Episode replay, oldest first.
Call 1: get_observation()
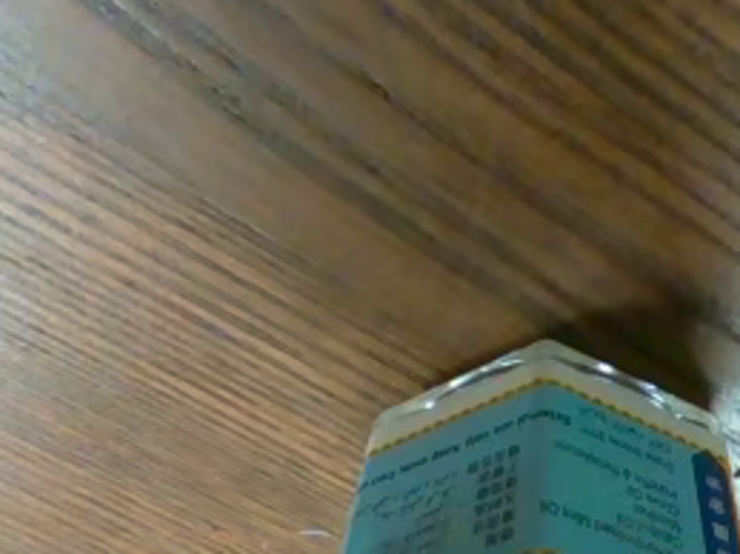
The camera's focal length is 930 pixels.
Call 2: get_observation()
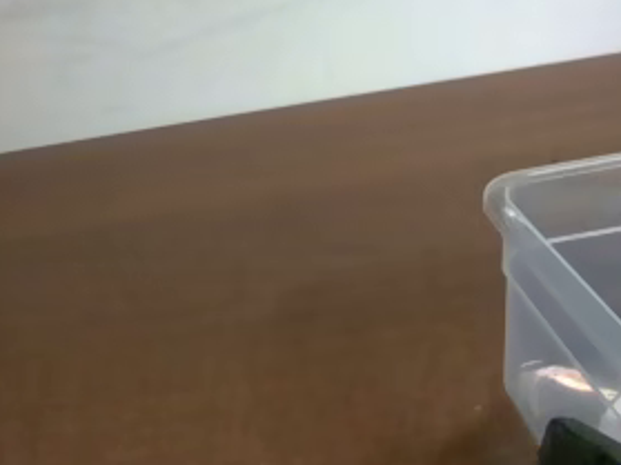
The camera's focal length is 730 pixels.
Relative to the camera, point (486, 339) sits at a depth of 14.5 inches.
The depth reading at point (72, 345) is 14.8 inches.
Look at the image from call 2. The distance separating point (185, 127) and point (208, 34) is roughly 3.2 inches.
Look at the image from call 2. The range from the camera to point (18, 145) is 22.9 inches.
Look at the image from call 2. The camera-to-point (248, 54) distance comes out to 23.2 inches.
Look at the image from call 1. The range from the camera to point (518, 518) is 3.1 inches.
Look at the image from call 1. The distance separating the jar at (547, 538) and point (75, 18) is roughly 2.6 inches.
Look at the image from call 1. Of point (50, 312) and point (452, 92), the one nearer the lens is point (452, 92).
